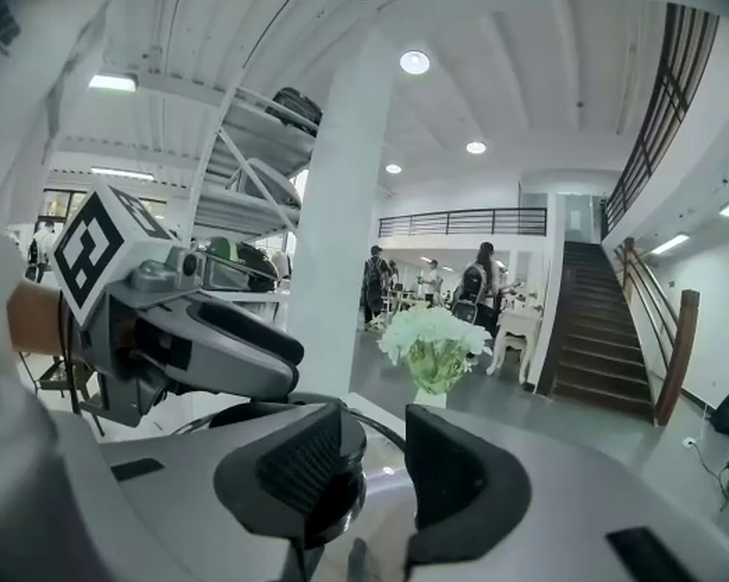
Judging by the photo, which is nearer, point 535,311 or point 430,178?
point 535,311

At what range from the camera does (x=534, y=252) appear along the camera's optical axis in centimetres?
486.4

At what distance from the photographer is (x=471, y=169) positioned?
6.150 m

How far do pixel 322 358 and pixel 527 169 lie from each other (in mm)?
7624

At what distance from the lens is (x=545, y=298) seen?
1848mm

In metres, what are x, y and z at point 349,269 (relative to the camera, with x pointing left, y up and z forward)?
(0.068, 0.096, 0.925)

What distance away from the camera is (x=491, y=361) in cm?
242.5

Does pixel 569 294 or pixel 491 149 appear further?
pixel 491 149

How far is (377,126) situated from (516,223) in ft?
20.948

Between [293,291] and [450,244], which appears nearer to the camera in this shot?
[293,291]

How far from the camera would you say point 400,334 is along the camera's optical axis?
0.306 m

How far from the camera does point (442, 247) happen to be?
22.047 ft

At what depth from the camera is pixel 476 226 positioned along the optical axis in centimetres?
611.2

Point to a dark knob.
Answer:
(339, 499)

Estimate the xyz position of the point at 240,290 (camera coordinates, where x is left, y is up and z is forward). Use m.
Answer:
(0.570, 0.008, 0.898)

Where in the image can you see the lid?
[374, 546]

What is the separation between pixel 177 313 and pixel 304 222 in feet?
2.824

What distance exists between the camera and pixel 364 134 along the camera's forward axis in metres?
0.882

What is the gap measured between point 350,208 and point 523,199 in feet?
23.145
